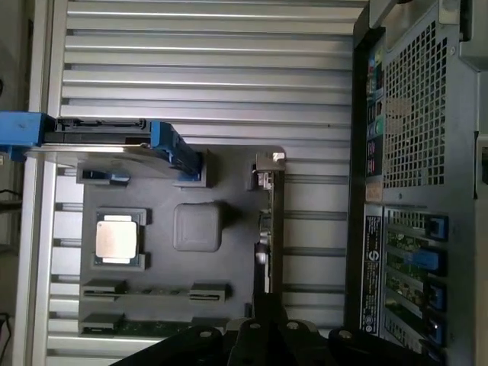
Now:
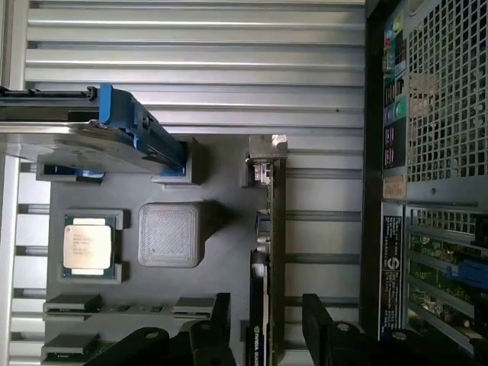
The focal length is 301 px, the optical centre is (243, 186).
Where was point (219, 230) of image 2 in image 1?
[227, 227]
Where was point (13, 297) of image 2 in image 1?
[51, 282]
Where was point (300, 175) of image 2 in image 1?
[297, 180]
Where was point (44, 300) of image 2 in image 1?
[77, 285]
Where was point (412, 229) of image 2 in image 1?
[389, 227]
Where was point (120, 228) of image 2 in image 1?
[144, 224]
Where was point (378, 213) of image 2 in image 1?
[361, 214]
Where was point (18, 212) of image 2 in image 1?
[55, 209]
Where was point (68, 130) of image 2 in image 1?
[122, 150]
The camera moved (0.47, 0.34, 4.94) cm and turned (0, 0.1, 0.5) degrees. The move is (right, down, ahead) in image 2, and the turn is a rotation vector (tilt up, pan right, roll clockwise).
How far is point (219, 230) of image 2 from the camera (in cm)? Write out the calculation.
Same point in image 1: (227, 227)
Lens distortion: small
Corrected for the turn = (227, 227) rotated by (0, -0.1, -0.5) degrees = (227, 227)
Shift in x = 227 - 219 = 8 px, too small to triangulate
Depth by eye ≈ 27.4 cm
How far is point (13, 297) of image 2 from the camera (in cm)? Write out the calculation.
Same point in image 1: (51, 282)
Lens distortion: small
Corrected for the turn = (51, 282) rotated by (0, -0.1, -0.5) degrees = (51, 284)
Shift in x = 51 - 13 = 38 px
Pixels from centre = 51 - 243 = -192 px
Depth = (focal length · move right - pixels from centre · move ahead) / shift = (301 · 0.47 - (-192) · 4.94) / 38 = (141.47 - (-948.48)) / 38 = 1089.95 / 38 = 28.7 cm
